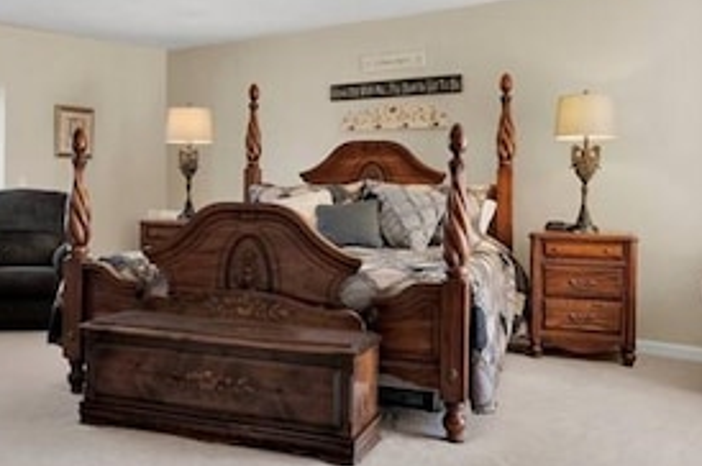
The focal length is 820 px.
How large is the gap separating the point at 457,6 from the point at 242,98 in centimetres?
220

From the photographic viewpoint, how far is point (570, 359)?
5.23 meters

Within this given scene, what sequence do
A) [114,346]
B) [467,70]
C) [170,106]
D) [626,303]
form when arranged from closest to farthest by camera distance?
[114,346] → [626,303] → [467,70] → [170,106]

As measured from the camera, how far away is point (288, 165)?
696 centimetres

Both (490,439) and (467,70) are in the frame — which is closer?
(490,439)

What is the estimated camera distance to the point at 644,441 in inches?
143

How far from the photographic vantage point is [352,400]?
3172 mm

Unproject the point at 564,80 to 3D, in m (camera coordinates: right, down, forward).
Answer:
(1.40, -1.02, 5.72)

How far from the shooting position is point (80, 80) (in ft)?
23.5

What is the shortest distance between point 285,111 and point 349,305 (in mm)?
3627

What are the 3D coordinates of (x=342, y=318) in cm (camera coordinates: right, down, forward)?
(-5, 38, 364)

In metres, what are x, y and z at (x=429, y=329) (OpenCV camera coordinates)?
(0.32, 0.42, 3.62)

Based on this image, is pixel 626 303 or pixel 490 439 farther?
pixel 626 303

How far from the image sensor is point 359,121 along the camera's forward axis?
6560mm

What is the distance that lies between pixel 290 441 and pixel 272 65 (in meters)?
4.48

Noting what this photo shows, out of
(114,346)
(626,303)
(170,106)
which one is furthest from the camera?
(170,106)

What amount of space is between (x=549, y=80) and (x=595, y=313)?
1645 mm

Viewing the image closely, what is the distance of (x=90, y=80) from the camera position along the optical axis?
7.23 m

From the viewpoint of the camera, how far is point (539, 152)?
584 cm

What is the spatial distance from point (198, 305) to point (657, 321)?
10.3 ft

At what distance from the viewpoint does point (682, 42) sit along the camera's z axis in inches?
210

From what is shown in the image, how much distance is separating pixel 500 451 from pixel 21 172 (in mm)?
4946

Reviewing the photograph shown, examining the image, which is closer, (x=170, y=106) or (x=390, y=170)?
(x=390, y=170)
